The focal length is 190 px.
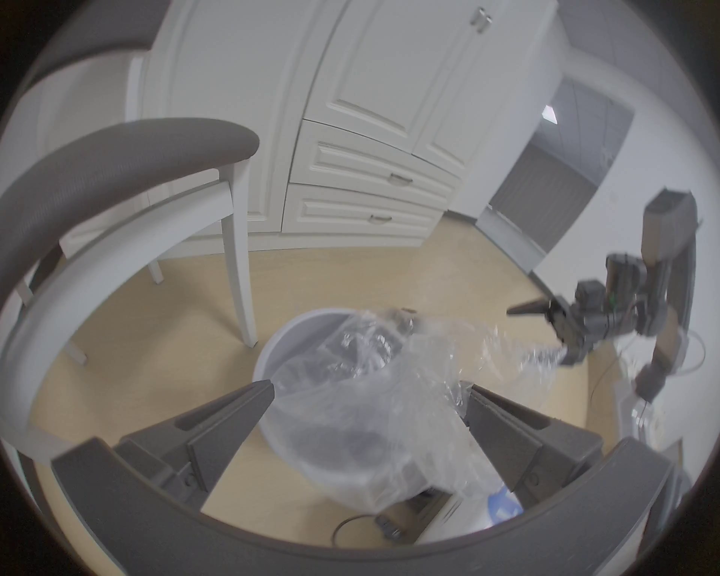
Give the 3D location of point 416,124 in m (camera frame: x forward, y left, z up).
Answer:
(0.514, -0.189, 0.549)

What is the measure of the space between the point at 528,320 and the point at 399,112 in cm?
139.3

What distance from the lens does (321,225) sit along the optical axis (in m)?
0.689

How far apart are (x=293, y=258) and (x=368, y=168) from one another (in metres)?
0.409

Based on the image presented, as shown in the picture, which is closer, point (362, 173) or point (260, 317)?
point (260, 317)

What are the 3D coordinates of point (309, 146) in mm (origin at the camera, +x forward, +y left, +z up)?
(451, 139, 392)

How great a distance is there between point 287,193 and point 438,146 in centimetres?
59.1

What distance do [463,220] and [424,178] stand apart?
179.5cm

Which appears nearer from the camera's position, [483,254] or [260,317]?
[260,317]

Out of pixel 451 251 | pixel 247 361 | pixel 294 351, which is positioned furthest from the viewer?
pixel 451 251

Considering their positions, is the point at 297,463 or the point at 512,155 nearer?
the point at 297,463

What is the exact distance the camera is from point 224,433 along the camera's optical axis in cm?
5.1

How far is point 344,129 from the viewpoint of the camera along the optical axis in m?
0.451

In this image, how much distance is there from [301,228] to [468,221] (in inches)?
90.83

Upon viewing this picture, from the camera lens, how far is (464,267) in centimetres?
117.7

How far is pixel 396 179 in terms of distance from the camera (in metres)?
0.660

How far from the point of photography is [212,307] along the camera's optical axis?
44.8 cm

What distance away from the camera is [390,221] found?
2.733ft

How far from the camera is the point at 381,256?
89.7 cm

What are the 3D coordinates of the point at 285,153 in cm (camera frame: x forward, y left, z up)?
(44.0, 19.9, 36.7)

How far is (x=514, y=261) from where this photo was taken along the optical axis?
1.921 metres

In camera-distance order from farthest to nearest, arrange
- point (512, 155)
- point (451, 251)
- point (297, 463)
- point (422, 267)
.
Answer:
1. point (512, 155)
2. point (451, 251)
3. point (422, 267)
4. point (297, 463)

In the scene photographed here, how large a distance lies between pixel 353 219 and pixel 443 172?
1.480 feet
